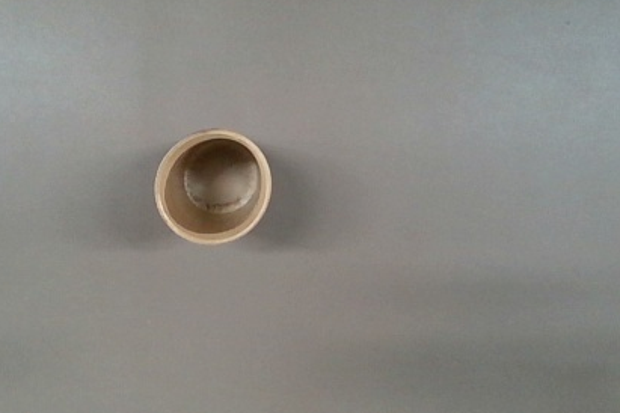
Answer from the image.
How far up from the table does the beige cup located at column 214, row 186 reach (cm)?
Around 11.5 centimetres.
